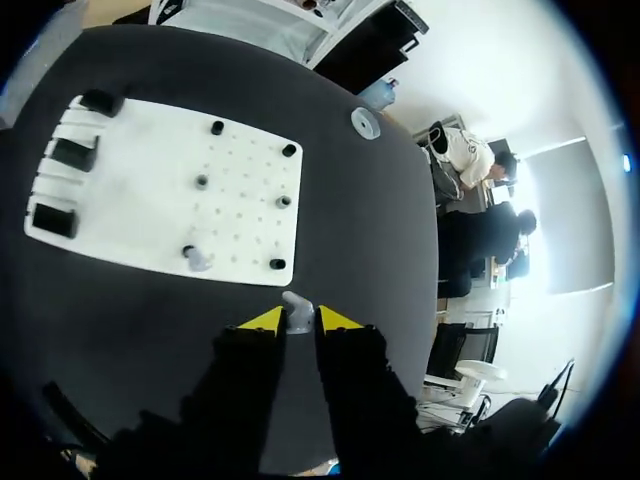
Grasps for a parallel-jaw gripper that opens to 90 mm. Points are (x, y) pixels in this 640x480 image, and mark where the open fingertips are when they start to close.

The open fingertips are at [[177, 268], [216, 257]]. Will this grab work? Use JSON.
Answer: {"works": true}

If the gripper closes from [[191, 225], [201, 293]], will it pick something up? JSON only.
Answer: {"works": true}

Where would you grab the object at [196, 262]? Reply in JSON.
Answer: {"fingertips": [[176, 265], [215, 254]]}

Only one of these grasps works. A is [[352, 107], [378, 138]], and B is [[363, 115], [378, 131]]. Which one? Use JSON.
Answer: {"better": "A", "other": "finger_hits_object"}

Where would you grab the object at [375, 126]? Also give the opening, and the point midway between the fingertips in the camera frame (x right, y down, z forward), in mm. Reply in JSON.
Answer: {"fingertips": [[351, 104], [380, 140]], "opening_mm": 83, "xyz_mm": [104, -196, 327]}

